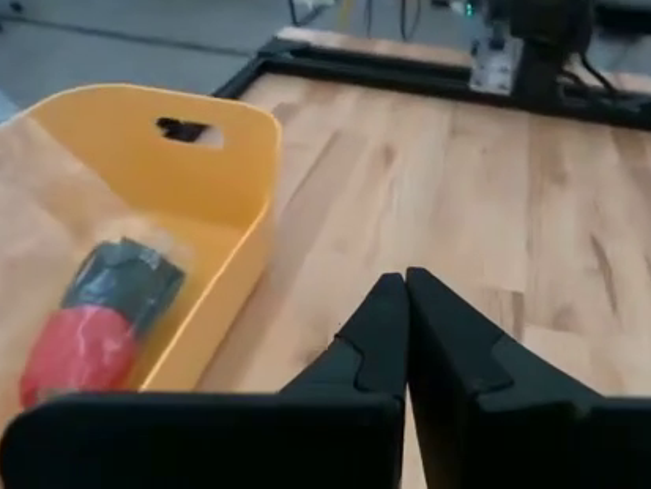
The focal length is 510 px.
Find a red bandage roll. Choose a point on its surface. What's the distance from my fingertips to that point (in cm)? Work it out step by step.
Where the fingertips would meet: pixel (404, 299), depth ≈ 11.0 cm
Red bandage roll: pixel (74, 355), depth ≈ 29.5 cm
Forward = object depth − fingertip depth = 29.5 − 11.0 = 18.5 cm
Right of the fingertips ≈ -17.4 cm
Down from the fingertips ≈ 6.6 cm
Total distance = √(forward² + right² + down²) = √(18.5² + (-17.4)² + 6.6²) = 26.2 cm
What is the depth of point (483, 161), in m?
0.571
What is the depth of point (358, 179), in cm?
53.9
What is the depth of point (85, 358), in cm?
29.5
